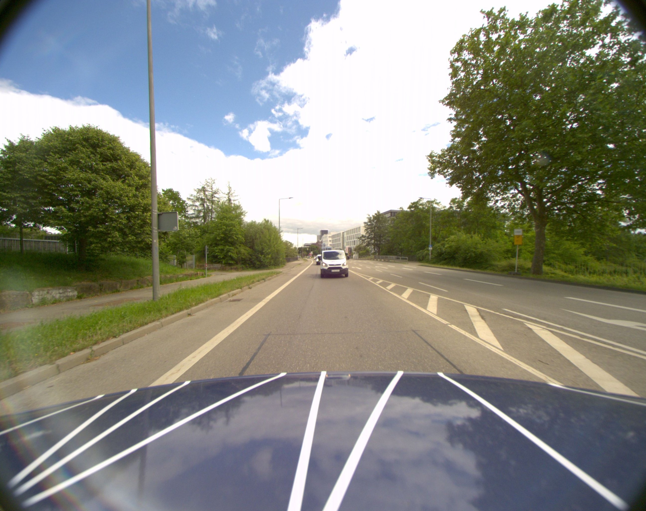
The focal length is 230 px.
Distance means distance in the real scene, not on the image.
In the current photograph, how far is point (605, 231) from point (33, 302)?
3008 centimetres

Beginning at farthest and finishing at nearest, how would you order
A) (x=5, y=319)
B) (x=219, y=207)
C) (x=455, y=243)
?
(x=219, y=207) → (x=455, y=243) → (x=5, y=319)

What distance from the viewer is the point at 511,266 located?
862 inches

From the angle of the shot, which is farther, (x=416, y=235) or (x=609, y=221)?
(x=416, y=235)

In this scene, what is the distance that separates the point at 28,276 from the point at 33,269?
3.83 ft

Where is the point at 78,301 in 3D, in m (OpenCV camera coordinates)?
(-11.51, 2.01, 10.63)

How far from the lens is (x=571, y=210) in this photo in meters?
13.6

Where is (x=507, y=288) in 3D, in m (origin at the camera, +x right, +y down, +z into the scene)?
(8.82, 1.45, 10.90)

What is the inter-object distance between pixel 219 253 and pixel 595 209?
109 ft

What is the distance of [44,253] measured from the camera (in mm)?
13225

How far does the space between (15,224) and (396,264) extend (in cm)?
3635

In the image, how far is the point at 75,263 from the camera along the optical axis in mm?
12830

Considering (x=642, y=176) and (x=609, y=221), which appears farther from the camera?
(x=609, y=221)

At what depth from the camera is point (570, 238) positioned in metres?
15.1

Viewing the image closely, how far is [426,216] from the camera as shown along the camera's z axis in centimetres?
3849

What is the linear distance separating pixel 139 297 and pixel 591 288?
70.5ft

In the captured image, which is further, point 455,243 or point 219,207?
point 219,207

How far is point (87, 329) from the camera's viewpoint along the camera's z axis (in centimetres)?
460

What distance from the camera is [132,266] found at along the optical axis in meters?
15.7

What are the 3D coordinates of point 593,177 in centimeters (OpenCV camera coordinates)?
(1418, -422, 1194)

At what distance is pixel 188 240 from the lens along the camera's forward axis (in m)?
20.0

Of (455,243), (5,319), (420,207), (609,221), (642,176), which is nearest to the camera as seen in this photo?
(5,319)

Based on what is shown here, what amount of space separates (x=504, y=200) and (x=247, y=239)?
30478 mm
